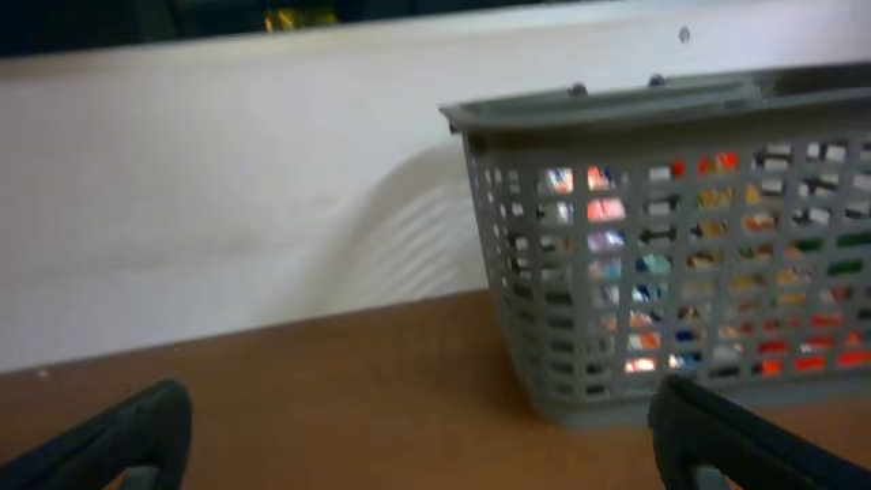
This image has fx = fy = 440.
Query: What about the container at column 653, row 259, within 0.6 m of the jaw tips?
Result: yep
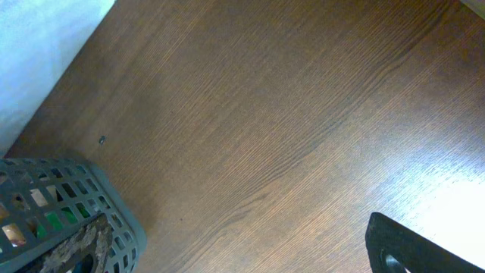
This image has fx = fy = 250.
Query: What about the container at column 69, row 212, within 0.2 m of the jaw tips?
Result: nope
